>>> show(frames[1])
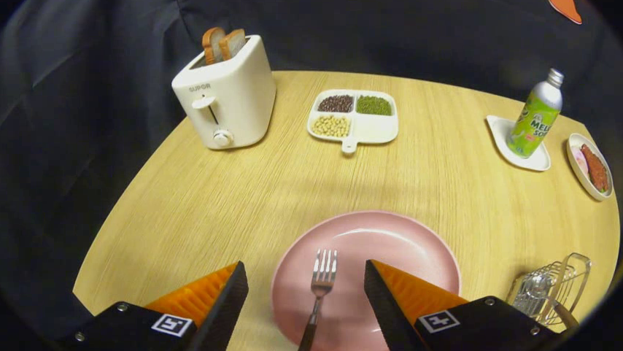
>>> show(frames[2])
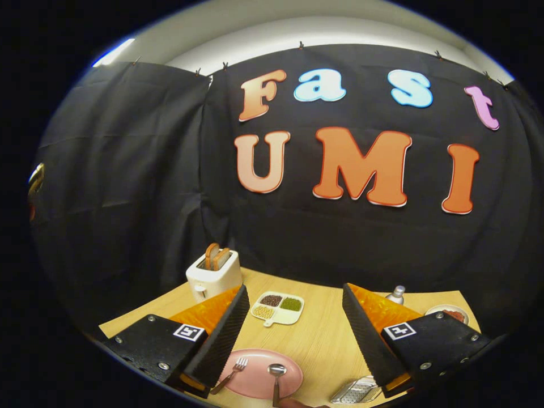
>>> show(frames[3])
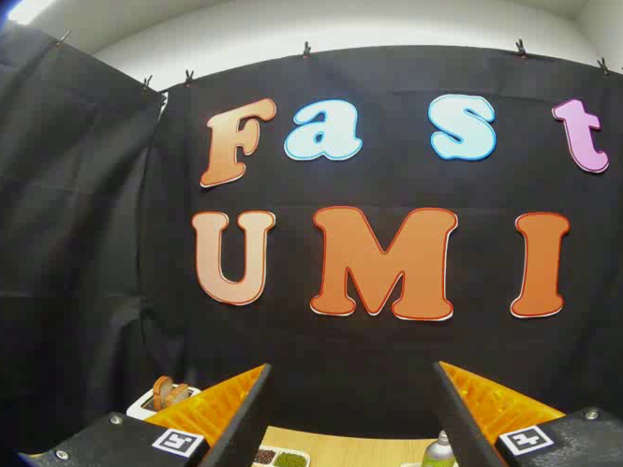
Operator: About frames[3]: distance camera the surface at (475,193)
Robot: 64.4 cm
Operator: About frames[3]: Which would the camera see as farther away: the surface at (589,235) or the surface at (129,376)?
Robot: the surface at (129,376)
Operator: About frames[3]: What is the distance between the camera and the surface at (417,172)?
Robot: 69.9 cm
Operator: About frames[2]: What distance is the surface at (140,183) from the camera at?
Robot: 75.7 cm
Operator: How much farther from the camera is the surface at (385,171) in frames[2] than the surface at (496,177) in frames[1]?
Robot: 24.4 cm
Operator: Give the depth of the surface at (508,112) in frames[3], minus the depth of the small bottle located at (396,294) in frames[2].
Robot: 29.9 cm
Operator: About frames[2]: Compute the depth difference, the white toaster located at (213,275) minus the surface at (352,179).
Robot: -13.1 cm
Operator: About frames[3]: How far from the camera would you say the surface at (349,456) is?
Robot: 52.8 cm
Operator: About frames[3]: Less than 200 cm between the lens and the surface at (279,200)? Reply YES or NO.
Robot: YES
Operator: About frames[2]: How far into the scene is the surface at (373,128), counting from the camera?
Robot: 53.6 cm
